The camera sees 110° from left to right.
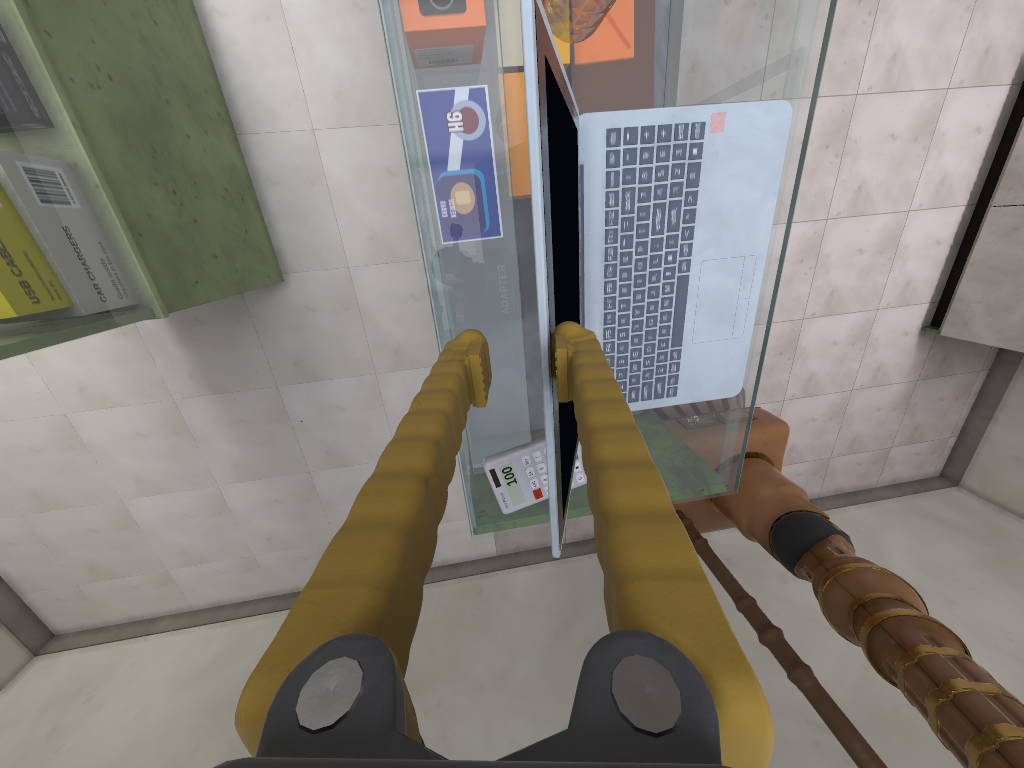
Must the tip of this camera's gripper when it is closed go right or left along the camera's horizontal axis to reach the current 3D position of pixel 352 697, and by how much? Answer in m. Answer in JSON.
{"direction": "left", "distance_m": 0.029}

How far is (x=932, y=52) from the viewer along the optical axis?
130.8 cm

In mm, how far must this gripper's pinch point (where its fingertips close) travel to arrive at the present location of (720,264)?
350

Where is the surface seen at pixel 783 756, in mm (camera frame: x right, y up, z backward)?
(877, -1203, -1162)

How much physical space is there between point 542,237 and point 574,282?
0.526ft

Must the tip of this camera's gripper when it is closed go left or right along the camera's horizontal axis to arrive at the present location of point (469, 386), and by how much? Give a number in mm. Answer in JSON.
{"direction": "left", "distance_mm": 30}

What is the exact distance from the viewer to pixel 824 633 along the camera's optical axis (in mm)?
1480

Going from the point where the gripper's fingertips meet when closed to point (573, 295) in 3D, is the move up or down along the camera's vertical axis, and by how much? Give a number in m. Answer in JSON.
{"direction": "up", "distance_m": 0.067}

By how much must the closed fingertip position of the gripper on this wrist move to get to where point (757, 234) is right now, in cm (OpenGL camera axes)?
(29.0, 16.3, -20.0)

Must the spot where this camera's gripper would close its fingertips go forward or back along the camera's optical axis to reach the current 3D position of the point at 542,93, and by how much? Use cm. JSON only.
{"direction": "back", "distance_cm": 5.4}

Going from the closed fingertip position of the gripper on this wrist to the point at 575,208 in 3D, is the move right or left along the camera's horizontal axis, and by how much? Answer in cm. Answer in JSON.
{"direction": "right", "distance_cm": 5.4}

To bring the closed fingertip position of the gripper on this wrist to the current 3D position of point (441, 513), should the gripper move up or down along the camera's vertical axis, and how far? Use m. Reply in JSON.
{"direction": "down", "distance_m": 0.060}

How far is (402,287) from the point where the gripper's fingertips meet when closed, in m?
1.256

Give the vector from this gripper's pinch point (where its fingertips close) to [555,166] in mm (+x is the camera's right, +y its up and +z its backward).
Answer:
(21, 118, 11)

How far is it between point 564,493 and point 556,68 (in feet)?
0.983

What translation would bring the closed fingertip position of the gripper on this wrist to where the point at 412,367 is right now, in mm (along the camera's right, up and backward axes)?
(-418, 52, -1256)

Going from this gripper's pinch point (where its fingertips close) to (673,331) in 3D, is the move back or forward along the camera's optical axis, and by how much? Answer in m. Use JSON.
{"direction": "forward", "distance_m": 0.234}

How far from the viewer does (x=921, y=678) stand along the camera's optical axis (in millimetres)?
434

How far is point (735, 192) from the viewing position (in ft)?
1.348

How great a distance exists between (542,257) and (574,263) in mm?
158
